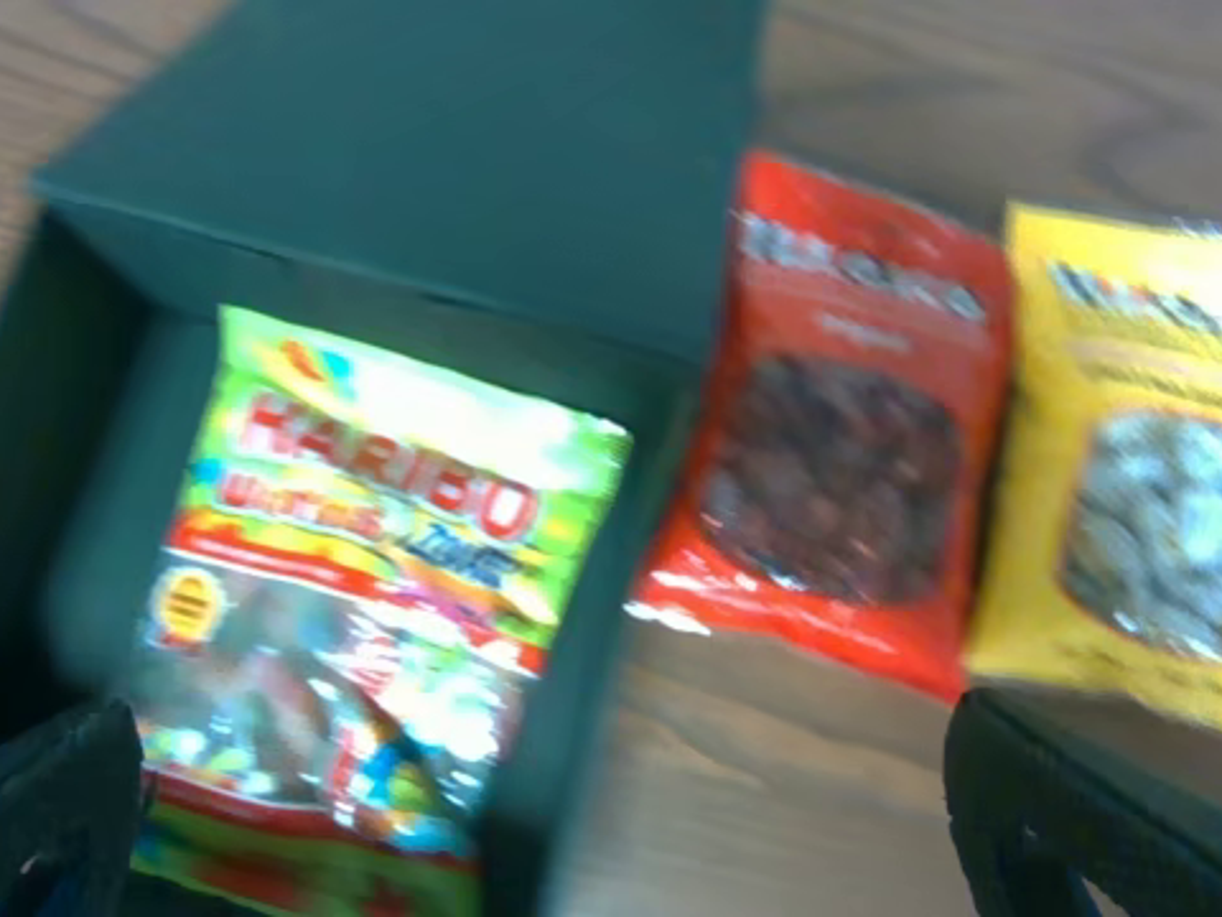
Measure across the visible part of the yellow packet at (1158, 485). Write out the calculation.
Physical size ≈ 16.6 cm
Edge pixels: (1138, 700), (1182, 231)
Size in the image = √((1182 − 1138)² + (700 − 231)²) = 471 px
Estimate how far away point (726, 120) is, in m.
0.30
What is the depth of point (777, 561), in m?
0.26
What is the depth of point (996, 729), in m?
0.08
